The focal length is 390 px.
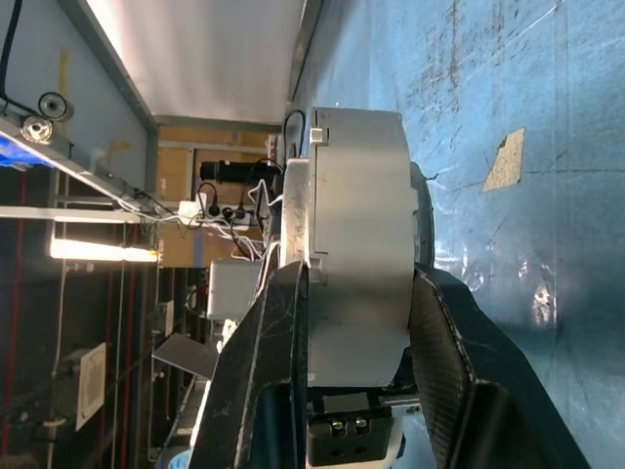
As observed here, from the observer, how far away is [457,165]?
0.223m

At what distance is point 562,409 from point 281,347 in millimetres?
132

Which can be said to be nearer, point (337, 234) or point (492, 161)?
point (337, 234)

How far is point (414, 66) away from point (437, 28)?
3.6 cm

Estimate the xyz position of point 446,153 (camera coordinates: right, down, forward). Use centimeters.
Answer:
(8.4, -5.1, 23.4)

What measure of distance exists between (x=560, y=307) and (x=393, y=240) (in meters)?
0.098

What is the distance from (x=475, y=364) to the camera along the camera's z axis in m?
0.062

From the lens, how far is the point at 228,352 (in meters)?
0.068

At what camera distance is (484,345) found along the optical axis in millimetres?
66

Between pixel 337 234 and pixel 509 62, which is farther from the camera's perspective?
pixel 509 62

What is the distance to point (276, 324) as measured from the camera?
71 millimetres

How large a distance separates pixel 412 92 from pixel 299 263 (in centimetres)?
24.7

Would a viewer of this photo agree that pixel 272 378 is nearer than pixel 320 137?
Yes

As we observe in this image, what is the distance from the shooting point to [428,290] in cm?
8.0

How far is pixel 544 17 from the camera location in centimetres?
15.9

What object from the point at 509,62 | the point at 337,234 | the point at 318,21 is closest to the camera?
the point at 337,234

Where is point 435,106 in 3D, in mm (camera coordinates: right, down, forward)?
(83, -87, 253)

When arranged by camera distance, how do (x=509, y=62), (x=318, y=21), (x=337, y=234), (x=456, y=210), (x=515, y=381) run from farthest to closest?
1. (x=318, y=21)
2. (x=456, y=210)
3. (x=509, y=62)
4. (x=337, y=234)
5. (x=515, y=381)

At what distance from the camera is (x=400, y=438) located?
170 millimetres

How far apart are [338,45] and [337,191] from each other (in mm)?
548

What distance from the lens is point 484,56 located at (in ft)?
0.658

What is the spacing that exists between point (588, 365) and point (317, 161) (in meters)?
0.119

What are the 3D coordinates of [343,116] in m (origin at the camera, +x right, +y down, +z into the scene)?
(0.009, -0.033, 0.105)
